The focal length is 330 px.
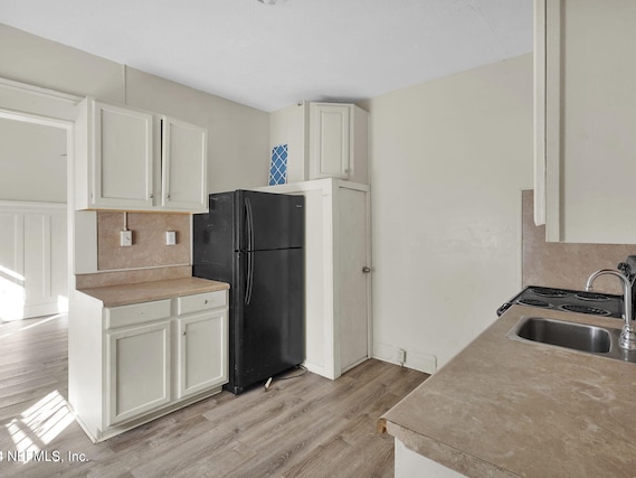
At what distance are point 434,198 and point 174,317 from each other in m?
2.32

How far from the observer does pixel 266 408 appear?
244 cm

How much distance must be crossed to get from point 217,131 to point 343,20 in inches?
65.6

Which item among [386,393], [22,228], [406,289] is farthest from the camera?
[22,228]

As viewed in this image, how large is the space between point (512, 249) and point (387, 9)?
191cm

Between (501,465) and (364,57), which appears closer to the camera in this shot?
(501,465)

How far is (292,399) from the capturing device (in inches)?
101

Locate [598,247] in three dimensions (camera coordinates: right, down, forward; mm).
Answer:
(1891, 60, 2229)

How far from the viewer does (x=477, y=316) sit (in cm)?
275

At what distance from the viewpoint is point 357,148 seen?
10.6 ft

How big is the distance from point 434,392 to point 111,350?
1.95m

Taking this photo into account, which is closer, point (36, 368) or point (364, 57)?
point (364, 57)

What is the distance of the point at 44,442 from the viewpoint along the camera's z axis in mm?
2032

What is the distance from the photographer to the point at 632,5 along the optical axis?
0.66m

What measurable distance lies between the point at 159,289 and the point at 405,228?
2155 mm

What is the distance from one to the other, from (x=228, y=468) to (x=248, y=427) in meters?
0.38

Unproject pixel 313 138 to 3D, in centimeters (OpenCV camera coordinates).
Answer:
(-4, -99, 326)

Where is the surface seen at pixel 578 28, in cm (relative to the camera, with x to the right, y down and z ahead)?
(55, -45, 70)

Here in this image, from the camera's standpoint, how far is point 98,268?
2463mm

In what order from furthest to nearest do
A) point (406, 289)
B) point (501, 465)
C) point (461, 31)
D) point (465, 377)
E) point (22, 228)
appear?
point (22, 228) → point (406, 289) → point (461, 31) → point (465, 377) → point (501, 465)

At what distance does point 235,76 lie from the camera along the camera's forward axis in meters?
2.86

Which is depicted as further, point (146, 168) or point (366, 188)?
point (366, 188)

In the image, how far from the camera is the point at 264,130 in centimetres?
372
